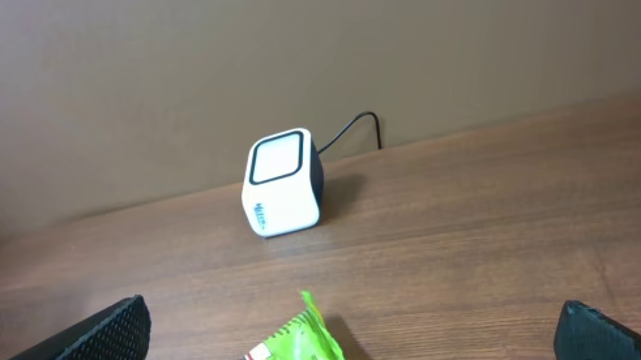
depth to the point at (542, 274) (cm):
32
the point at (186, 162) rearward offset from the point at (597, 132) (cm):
28
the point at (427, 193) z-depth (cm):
48
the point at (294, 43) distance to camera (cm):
58
